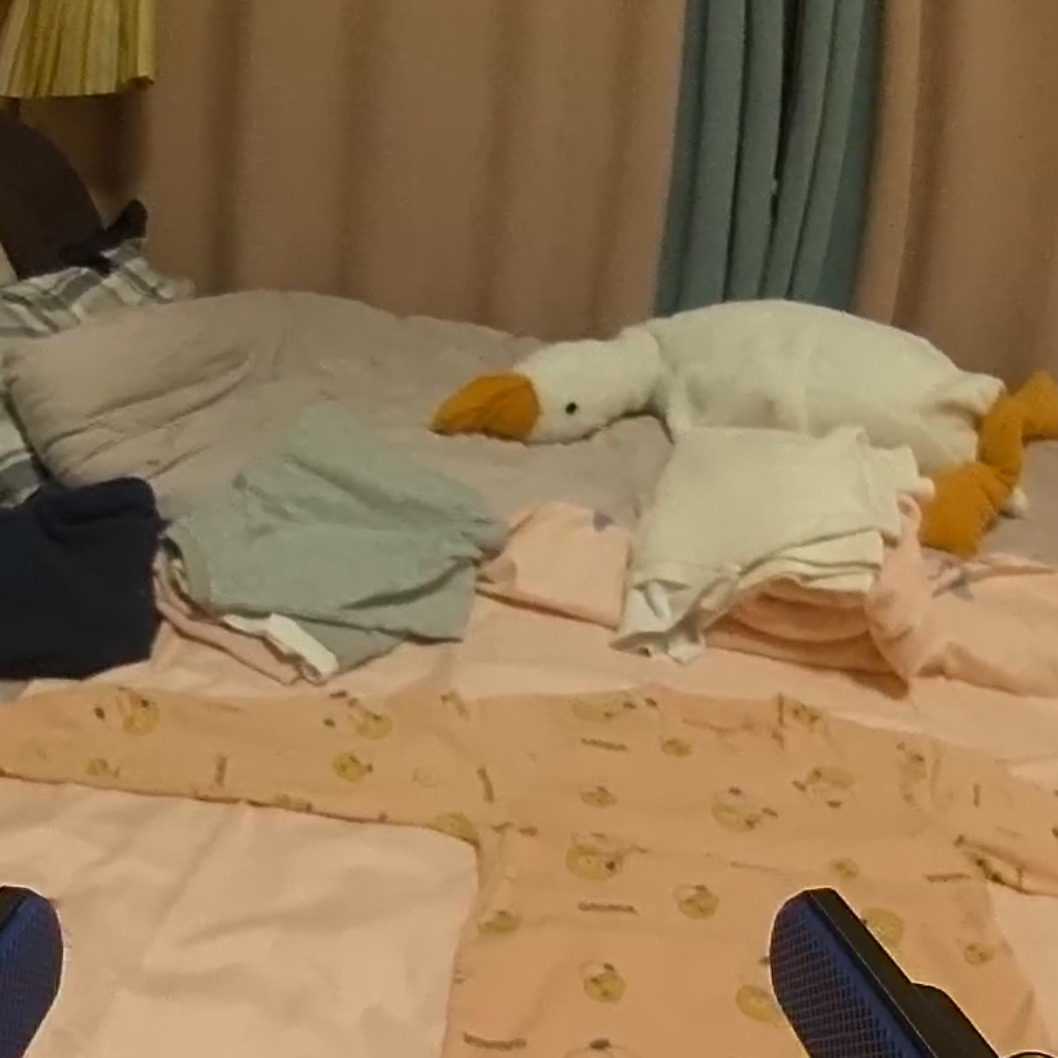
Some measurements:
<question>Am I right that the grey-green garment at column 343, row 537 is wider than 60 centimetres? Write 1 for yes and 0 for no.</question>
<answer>0</answer>
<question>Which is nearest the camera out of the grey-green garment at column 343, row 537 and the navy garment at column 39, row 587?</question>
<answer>The navy garment.</answer>
